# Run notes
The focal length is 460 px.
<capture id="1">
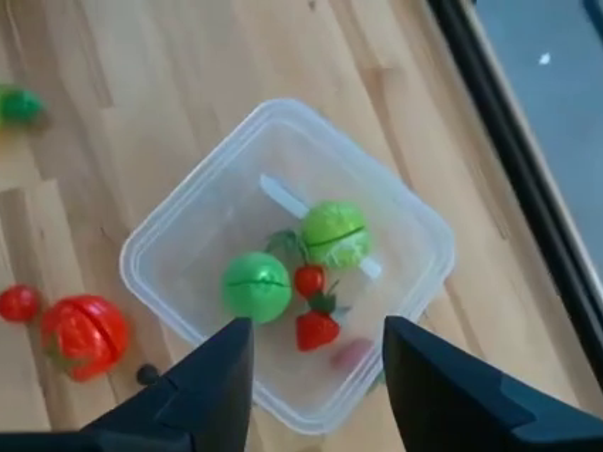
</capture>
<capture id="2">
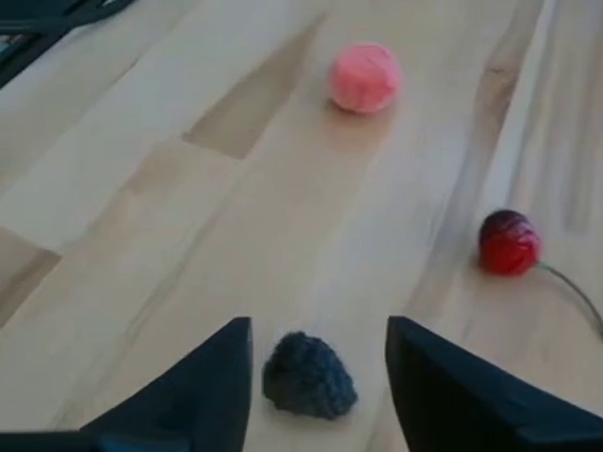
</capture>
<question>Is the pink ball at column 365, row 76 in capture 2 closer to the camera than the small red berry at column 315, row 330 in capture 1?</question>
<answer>Yes.</answer>
